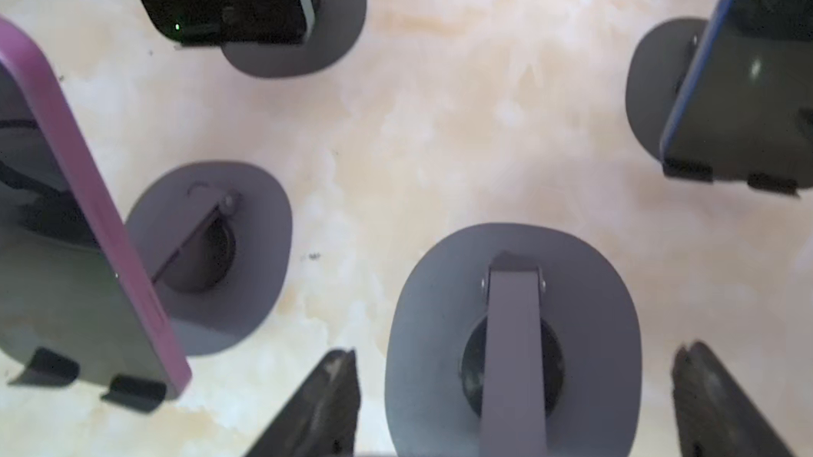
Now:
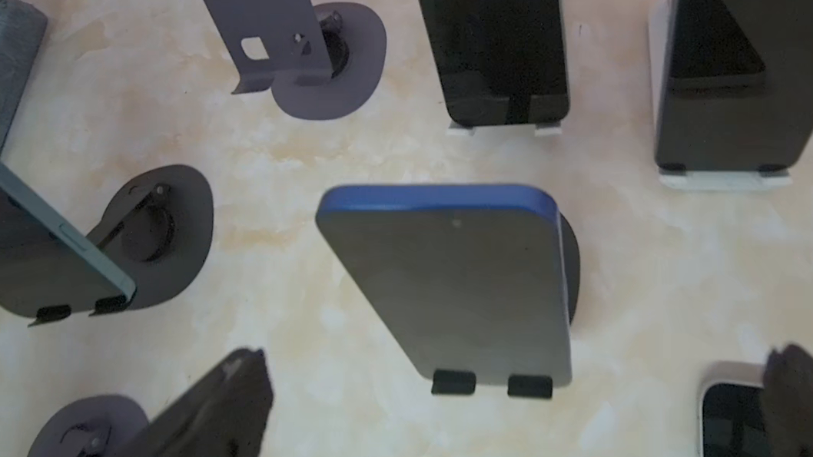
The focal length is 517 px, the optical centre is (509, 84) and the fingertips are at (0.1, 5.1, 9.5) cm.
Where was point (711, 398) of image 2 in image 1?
out of view
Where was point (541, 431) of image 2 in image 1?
[749, 250]
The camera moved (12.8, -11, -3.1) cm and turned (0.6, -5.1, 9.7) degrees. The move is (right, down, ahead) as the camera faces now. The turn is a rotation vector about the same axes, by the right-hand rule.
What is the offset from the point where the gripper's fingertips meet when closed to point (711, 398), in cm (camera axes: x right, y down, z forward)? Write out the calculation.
Same point in image 1: out of view, so can't triangulate
Depth ≈ 24.4 cm
Right of the camera ≈ 9.5 cm
Down from the camera ≈ 13.8 cm
Offset = (right, down, depth) - fingertips = (9.5, 13.8, 24.4) - (0.1, 5.1, 9.5) = (9.4, 8.7, 14.9) cm
Is that point where the fingertips would close? no
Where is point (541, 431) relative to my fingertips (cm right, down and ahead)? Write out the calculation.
Same point in image 1: (749, 250)
Lens distortion: small
Without the rotation = (749, 250) rotated by (-0.6, 5.1, -9.7) degrees = (835, 215)
Parallax in x = 835 - 541 = 294 px
Pixels from centre = 835 - 509 = 326 px
Depth = (focal length · move right - pixels from centre · move ahead) / parallax = (517 · 12.8 - 326 · (-3.1)) / 294 = (6617.6 - (-1010.6)) / 294 = 7628.2 / 294 = 25.9 cm
Right of the camera ≈ 1.6 cm
Down from the camera ≈ 16.2 cm
Offset = (right, down, depth) - fingertips = (1.6, 16.2, 25.9) - (0.1, 5.1, 9.5) = (1.5, 11.1, 16.4) cm
Is that point where the fingertips would close? no
